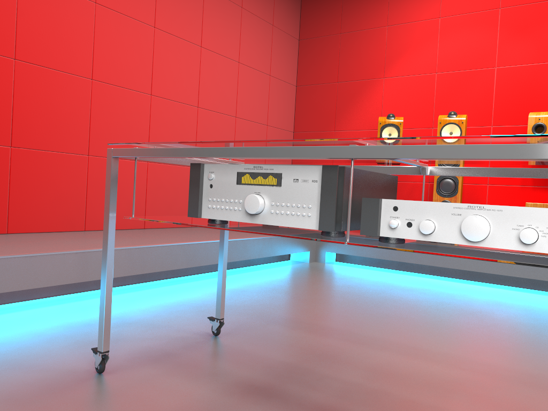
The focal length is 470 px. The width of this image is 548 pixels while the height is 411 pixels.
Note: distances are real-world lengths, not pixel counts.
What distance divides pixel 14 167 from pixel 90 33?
101cm

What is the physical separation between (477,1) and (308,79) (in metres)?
1.74

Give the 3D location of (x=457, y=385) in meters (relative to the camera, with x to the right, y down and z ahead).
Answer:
(0.58, 0.57, 1.49)

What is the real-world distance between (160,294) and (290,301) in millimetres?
693

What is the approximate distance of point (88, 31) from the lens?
121 inches

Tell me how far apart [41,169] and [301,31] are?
10.8 ft

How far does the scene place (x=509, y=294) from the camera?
312 cm

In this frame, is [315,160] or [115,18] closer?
[315,160]

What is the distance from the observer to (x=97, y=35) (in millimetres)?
3134

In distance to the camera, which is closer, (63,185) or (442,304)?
(442,304)

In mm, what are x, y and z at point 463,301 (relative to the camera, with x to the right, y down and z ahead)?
(1120, 566, 2811)

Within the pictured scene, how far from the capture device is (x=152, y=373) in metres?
1.45

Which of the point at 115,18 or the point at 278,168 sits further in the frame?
the point at 115,18

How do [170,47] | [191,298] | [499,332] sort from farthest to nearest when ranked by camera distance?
1. [170,47]
2. [191,298]
3. [499,332]

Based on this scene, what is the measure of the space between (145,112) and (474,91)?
2.79 metres

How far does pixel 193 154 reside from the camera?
3.92 ft

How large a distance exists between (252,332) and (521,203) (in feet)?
9.71

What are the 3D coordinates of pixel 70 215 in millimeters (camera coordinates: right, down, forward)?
(-1310, 67, 3052)

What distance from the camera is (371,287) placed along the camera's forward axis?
3.09 metres

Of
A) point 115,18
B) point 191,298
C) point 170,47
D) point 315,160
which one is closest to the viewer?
point 315,160

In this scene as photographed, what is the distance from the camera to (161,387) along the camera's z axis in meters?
1.36

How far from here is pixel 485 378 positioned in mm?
1569

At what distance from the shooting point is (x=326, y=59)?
496 centimetres
